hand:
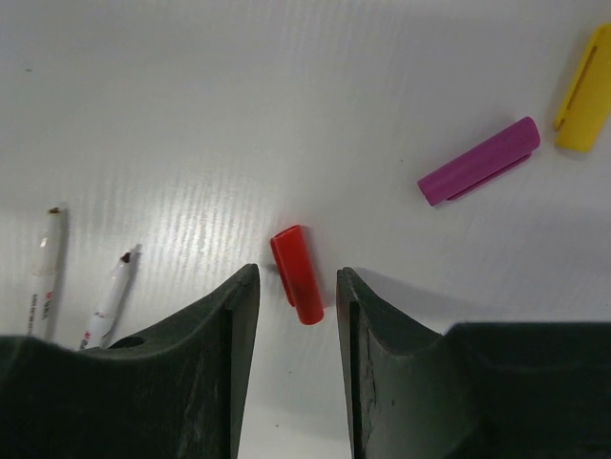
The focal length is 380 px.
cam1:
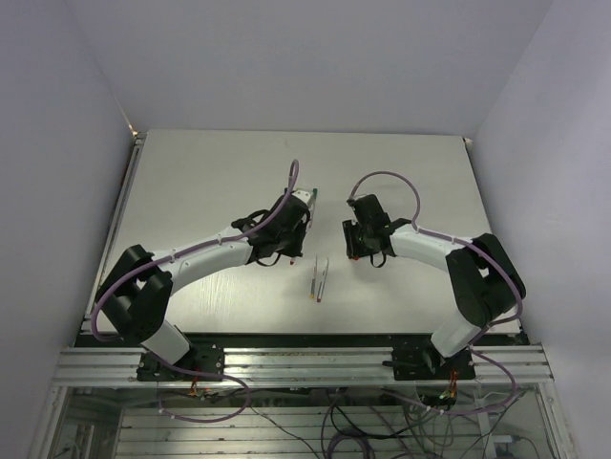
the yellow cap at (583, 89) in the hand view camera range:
4.7 inches
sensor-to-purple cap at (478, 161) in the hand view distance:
5.1 inches
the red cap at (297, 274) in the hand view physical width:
0.5 inches
